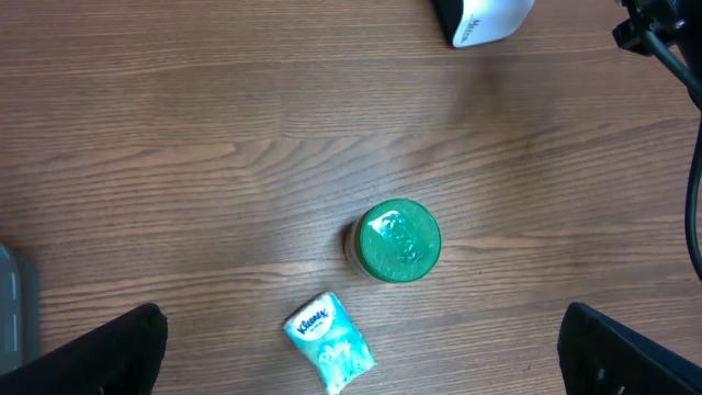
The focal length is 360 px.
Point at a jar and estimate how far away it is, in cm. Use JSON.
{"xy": [393, 237], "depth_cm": 27.1}
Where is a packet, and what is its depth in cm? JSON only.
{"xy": [323, 333], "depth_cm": 30.1}
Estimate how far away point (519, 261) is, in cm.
37.6
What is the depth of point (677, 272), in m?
0.401
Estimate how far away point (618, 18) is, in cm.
46.4
